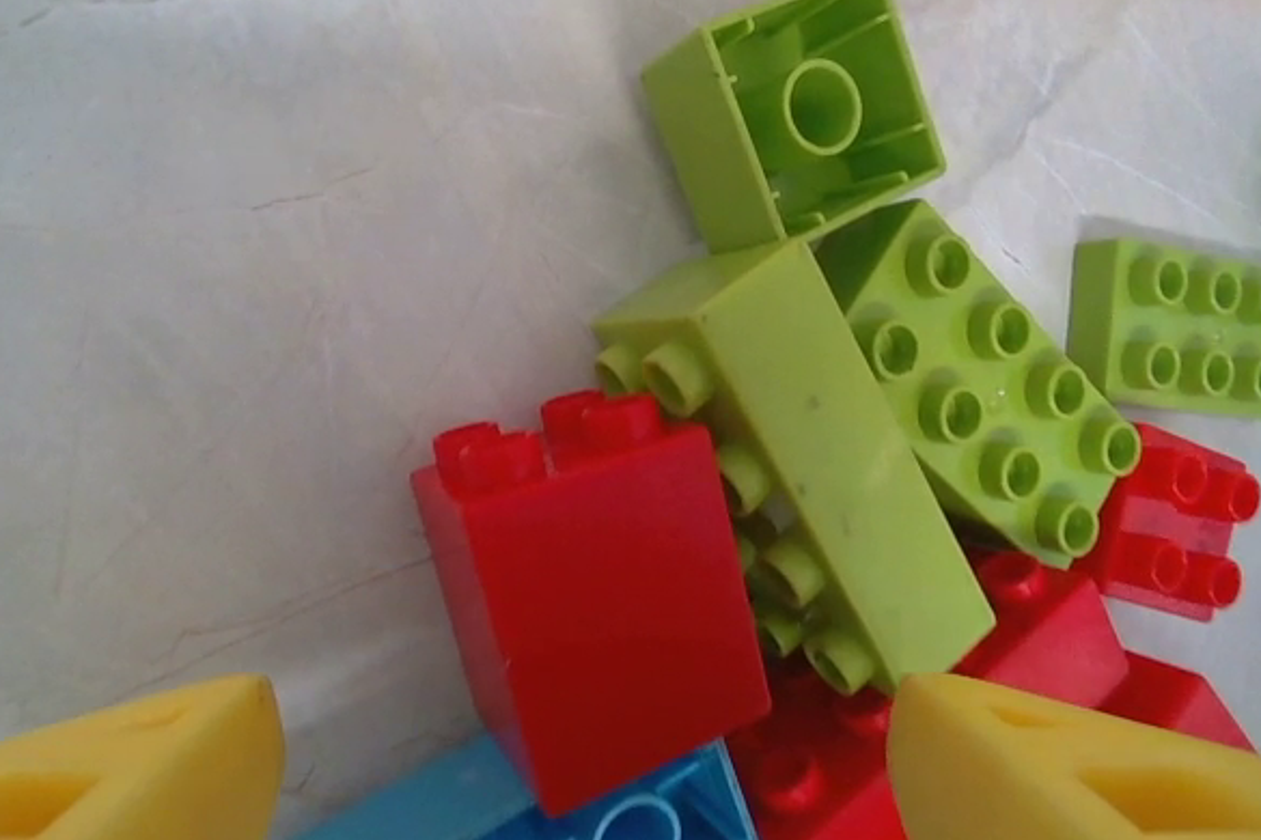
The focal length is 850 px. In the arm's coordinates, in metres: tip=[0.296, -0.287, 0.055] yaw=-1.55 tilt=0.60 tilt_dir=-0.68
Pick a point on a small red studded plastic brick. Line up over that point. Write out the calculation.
Small red studded plastic brick: at (591, 602)
Going straight down, the gripper lands at: (568, 704)
Error right in the picture ≈ 0.002 m
Error up in the picture ≈ 0.012 m
Picture right, in the arm's axes = (cos(yaw), sin(yaw)) = (cos(-1.55), sin(-1.55)) = (0.021, -1.000)
Picture up, in the arm's axes = (-sin(yaw), cos(yaw)) = (1.000, 0.021)
Move = error right × picture right + error up × picture up = 0.002 × (0.021, -1.000) + 0.012 × (1.000, 0.021) = (0.012, -0.002) m
New position = tip + move = (0.296, -0.287) + (0.012, -0.002) = (0.308, -0.289) m
Length of the move = √(0.012² + (-0.002)²) = 0.012 m
Lined up to begin with (within 0.02 m)? 0.012 < 0.02, so yes
